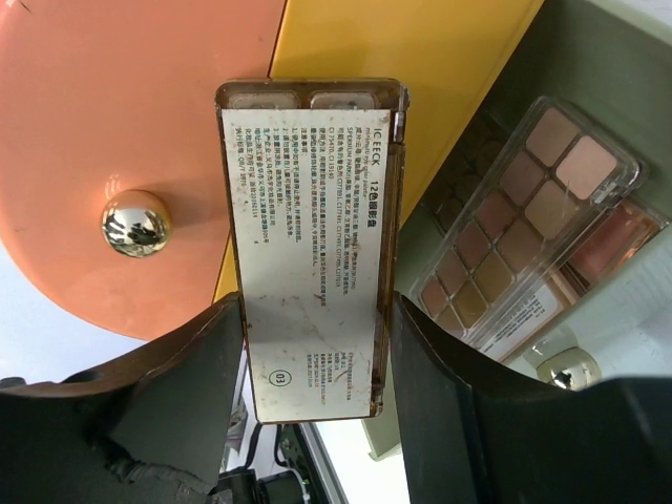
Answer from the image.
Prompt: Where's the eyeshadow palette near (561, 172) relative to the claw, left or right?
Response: Right

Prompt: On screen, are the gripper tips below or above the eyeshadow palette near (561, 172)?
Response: Below

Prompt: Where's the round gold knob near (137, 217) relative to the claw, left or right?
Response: Left

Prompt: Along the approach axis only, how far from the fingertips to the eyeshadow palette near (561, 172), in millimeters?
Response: 49 millimeters

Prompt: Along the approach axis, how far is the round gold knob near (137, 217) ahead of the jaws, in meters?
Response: 0.015 meters

